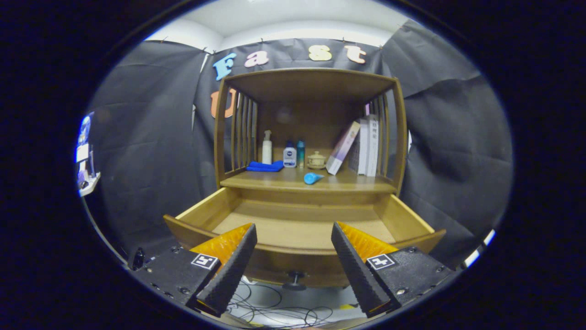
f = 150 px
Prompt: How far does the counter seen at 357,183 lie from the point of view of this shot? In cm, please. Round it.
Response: Around 43 cm.

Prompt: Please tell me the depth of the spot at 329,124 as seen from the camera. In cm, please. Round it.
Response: Around 68 cm.

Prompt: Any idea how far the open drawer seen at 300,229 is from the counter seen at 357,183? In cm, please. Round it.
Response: Around 23 cm.

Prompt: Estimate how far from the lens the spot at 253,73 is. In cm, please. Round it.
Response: Around 36 cm.

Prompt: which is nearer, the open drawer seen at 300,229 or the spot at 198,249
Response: The spot at 198,249.

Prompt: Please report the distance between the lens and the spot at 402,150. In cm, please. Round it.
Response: Around 33 cm.

